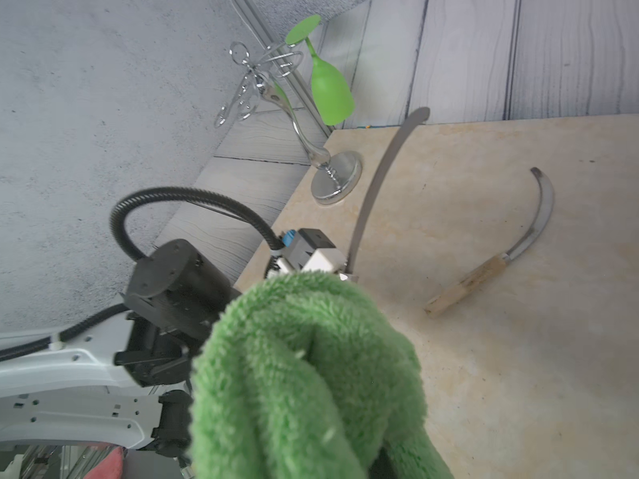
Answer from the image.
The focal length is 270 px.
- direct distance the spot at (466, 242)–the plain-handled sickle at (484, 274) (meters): 0.069
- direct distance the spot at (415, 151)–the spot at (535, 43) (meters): 0.236
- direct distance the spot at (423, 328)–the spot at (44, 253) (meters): 0.719
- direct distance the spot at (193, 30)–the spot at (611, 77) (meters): 0.753
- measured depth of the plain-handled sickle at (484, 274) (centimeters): 36.8
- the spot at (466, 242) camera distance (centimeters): 42.4
